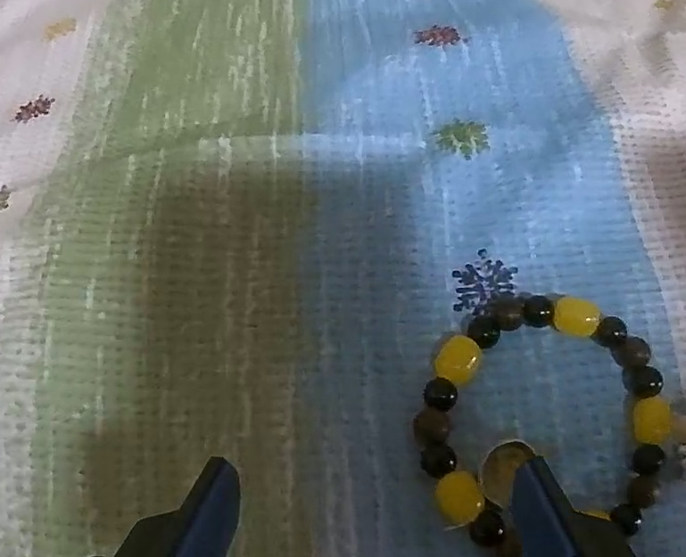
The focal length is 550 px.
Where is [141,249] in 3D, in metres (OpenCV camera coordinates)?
(-0.066, -0.011, 0.171)

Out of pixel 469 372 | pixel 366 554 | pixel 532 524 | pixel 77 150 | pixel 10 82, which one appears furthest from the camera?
pixel 10 82

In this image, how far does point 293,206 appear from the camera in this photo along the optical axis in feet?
0.59

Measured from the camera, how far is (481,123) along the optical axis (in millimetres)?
191

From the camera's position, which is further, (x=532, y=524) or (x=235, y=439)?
(x=235, y=439)

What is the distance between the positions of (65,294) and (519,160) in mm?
159

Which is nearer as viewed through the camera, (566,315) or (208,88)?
(566,315)

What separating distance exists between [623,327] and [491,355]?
0.136ft

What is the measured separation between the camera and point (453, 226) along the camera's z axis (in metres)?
0.17

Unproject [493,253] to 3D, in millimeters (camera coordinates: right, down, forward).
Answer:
(47, -8, 167)

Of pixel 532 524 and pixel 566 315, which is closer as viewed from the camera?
pixel 532 524

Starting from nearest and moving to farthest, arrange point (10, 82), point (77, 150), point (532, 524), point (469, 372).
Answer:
point (532, 524), point (469, 372), point (77, 150), point (10, 82)

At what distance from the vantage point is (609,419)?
0.14 metres

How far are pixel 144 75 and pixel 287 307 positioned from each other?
0.13 metres

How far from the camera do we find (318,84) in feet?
0.67

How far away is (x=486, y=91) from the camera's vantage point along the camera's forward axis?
7.84 inches

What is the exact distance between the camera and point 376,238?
17.2cm

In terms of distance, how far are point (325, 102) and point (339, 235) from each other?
6.0 cm

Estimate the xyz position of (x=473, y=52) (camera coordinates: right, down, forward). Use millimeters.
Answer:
(52, -95, 210)

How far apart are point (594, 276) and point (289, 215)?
100 millimetres

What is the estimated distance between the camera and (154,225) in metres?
0.17

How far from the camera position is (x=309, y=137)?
0.19 m

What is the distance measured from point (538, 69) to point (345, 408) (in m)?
0.16
